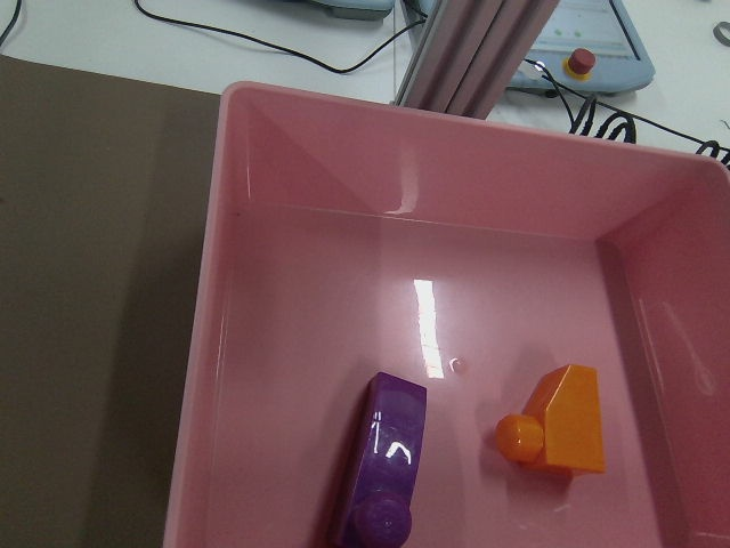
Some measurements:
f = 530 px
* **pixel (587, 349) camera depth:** 380 millimeters
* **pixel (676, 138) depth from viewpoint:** 684 millimeters
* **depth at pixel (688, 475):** 348 millimeters
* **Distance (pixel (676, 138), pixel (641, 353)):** 426 millimeters
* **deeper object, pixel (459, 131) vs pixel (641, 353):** pixel (641, 353)
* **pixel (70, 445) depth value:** 279 millimeters
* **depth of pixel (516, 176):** 354 millimeters
